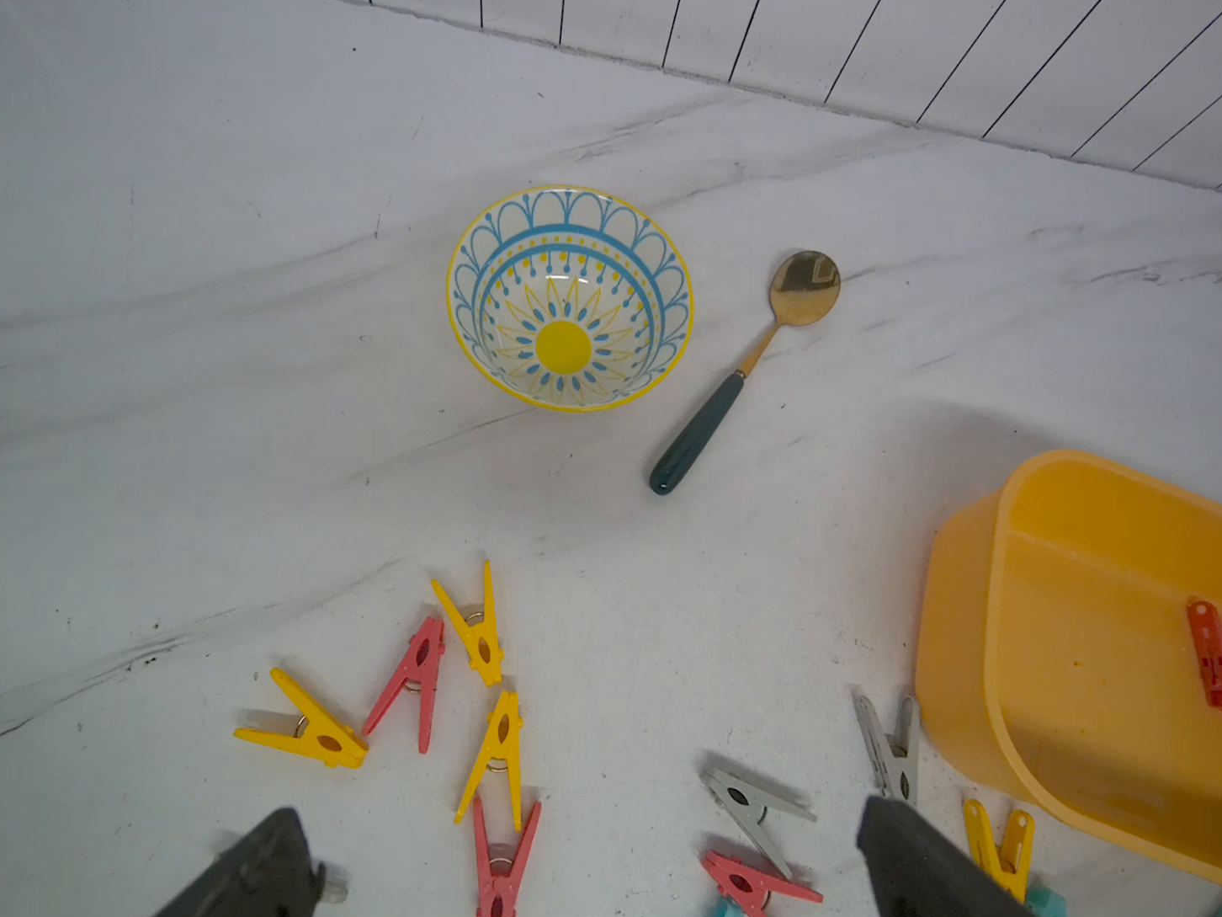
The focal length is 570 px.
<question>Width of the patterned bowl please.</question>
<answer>I'd put it at 4.7 inches.</answer>
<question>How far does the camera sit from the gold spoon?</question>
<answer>Maybe 13.1 inches.</answer>
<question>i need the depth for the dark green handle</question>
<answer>Roughly 12.1 inches from the viewpoint.</answer>
